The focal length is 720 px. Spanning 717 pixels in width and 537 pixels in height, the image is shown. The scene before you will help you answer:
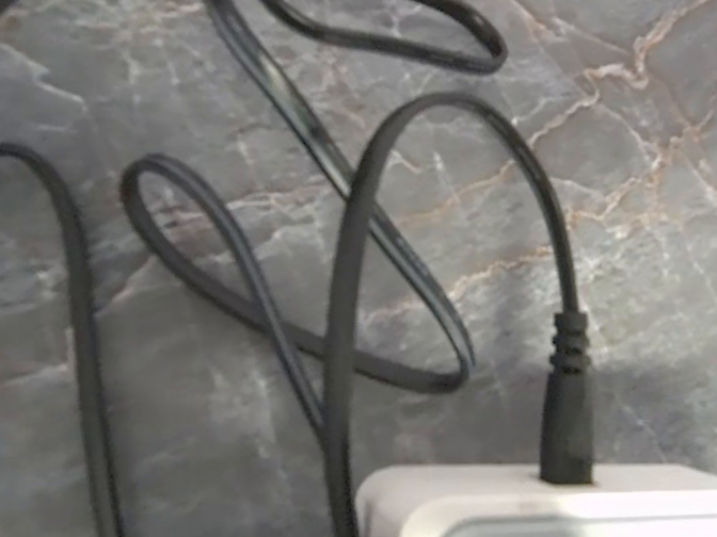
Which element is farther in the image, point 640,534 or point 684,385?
point 684,385

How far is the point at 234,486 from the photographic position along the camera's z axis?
0.360 ft

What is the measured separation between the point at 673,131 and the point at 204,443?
3.89 inches

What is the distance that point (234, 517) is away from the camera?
0.11 m

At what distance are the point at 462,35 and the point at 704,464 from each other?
0.09 m

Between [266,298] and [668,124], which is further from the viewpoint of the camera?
[668,124]

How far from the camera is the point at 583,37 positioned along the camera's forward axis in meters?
0.13

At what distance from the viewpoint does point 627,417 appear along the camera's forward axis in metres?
0.13

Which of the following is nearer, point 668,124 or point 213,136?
point 213,136

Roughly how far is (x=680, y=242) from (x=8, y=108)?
114mm

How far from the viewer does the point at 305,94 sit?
11.4cm

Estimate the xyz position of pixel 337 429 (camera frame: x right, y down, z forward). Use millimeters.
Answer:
(-2, 21, 106)

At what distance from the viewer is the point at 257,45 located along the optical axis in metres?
0.11

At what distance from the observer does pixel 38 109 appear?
0.345 ft

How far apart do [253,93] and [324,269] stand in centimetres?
2.8

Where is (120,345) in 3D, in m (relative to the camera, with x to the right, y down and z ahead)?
(-0.032, 0.009, 0.107)

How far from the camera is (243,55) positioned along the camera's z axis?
11.2cm

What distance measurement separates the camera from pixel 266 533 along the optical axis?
11.1 centimetres

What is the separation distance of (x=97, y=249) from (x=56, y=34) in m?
0.03

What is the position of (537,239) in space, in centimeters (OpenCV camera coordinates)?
(3.2, -0.5, 12.4)

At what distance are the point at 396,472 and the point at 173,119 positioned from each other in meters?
0.06
